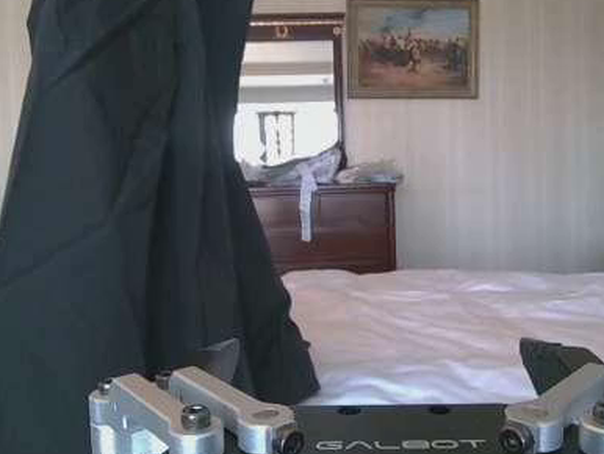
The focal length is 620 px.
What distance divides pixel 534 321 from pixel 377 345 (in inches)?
14.43

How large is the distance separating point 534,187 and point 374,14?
4.811 ft

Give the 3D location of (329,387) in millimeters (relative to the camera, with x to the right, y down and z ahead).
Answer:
(38, 216, 839)

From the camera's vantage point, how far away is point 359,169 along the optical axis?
338.1cm

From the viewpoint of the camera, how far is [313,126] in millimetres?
3725

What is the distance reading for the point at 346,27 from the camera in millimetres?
3711

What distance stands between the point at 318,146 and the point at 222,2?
296.7 centimetres

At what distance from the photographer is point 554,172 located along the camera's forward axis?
3.787 m

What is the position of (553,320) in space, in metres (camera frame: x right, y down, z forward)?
(0.503, 0.186, 1.201)

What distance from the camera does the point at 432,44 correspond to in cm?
371.8

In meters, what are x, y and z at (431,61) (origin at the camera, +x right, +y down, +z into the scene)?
(0.799, -1.021, 3.727)

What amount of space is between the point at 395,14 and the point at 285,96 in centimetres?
84.1

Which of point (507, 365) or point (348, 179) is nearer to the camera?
point (507, 365)

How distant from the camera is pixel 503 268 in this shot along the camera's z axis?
12.591 feet

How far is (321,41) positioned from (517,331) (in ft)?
9.560

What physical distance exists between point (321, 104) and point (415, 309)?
8.305 feet

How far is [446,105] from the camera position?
12.333ft

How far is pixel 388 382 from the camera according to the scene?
0.840m

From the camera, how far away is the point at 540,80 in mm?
3743

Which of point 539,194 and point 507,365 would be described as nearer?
point 507,365
